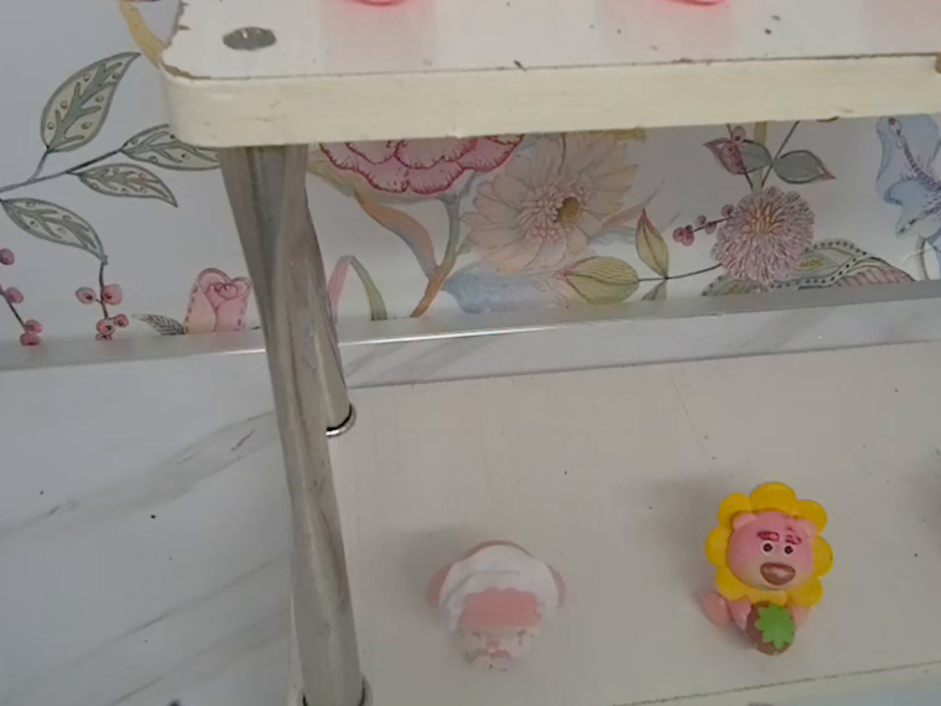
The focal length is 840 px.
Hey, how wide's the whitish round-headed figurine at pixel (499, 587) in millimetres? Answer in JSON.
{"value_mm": 48}
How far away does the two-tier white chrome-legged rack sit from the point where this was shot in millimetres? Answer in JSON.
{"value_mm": 470}
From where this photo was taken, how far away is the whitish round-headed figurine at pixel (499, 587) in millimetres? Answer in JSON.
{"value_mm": 348}
